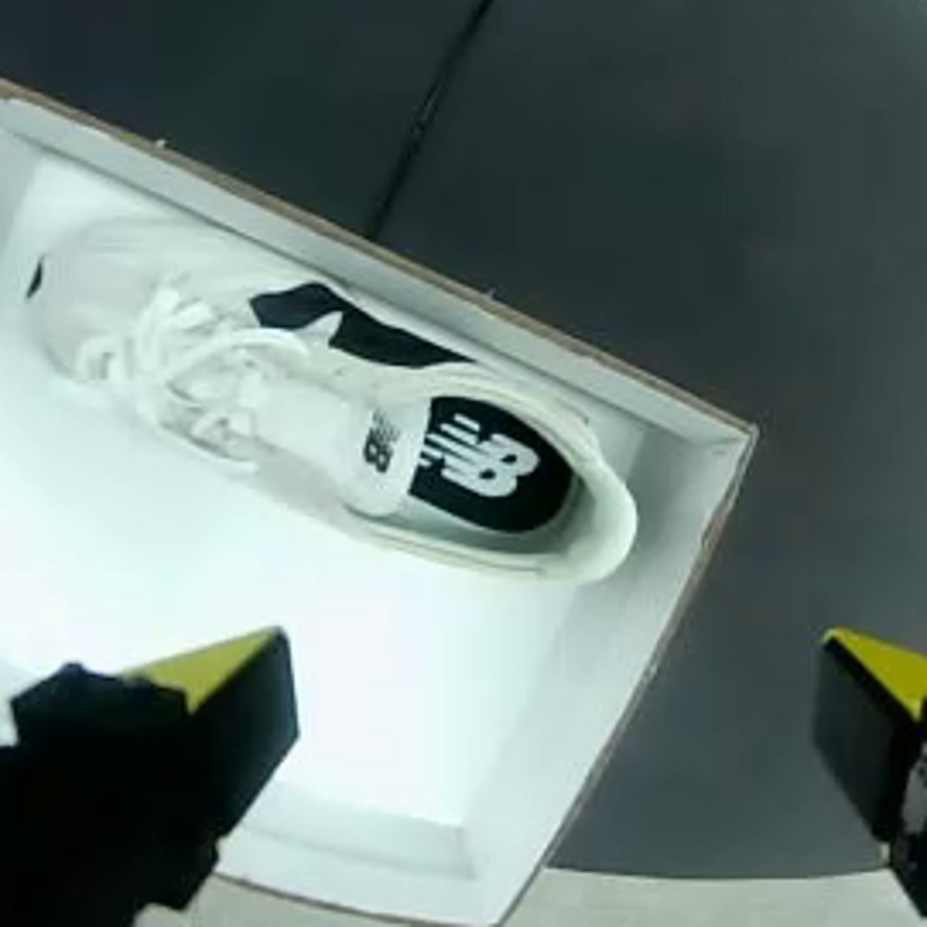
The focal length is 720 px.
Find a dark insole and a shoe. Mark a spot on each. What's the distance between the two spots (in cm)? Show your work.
Dark insole: at (490, 473), depth ≈ 33.3 cm
Shoe: at (364, 422), depth ≈ 27.6 cm
Gap in the image plane ≈ 5.2 cm
Depth gap = 33.3 − 27.6 = 5.7 cm
Straight-line distance = √(gap in the image plane² + depth gap²) = √(5.2² + 5.7²) = 7.7 cm
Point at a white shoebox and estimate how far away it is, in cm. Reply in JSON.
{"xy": [29, 535], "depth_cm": 31.0}
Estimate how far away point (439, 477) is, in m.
0.328
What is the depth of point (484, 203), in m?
0.369
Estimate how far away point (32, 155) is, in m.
0.288
